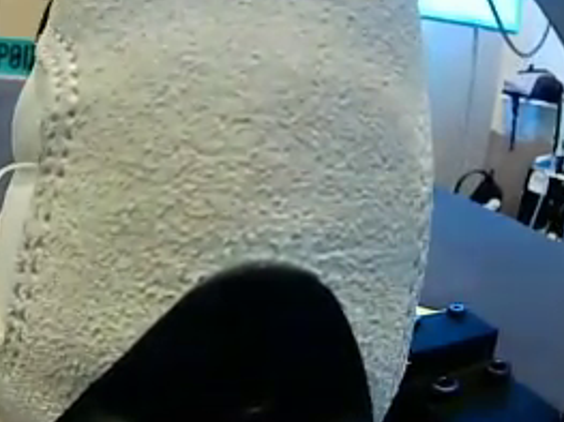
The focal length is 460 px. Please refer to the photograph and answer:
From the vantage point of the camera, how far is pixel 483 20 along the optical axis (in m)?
1.78

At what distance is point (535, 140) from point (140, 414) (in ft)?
10.19

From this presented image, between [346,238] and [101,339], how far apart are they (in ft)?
0.11

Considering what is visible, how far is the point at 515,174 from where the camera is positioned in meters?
2.73

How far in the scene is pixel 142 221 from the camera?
2.06 inches

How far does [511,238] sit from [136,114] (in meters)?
0.35

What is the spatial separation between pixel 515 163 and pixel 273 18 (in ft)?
10.20

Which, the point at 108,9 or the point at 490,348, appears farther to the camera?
the point at 490,348

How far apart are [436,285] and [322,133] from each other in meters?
0.20

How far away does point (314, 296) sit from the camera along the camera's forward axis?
55 millimetres

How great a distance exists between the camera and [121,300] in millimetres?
52

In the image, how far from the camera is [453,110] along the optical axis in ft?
8.82

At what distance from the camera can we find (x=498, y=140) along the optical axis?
282.6 cm

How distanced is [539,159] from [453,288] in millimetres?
2631

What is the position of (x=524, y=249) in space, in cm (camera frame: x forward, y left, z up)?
(31.1, -18.6, -3.8)

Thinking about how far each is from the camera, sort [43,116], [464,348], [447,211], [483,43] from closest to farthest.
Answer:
1. [43,116]
2. [464,348]
3. [447,211]
4. [483,43]

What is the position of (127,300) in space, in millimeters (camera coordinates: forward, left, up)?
(52, 18, -11)

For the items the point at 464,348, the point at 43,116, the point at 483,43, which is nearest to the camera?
the point at 43,116

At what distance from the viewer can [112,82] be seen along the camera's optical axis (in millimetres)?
52

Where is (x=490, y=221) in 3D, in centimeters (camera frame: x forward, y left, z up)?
(37.3, -18.5, -1.8)

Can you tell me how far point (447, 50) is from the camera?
254.3 centimetres

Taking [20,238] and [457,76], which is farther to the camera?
[457,76]

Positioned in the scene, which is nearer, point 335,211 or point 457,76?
point 335,211
